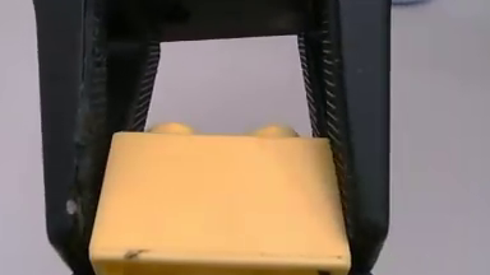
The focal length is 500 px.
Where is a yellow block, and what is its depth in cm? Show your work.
Location: (221, 199)
Opposite edges: (91, 242), (348, 250)
Apparent size = √((348 − 91)² + (250 − 242)²) = 257 px
Real size ≈ 3.2 cm
Distance = focal length × real size ÷ apparent size = 500 × 3.2 ÷ 257 = 6.2 cm
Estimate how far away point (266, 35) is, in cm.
13.7
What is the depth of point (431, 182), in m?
0.36
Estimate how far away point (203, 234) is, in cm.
6.1
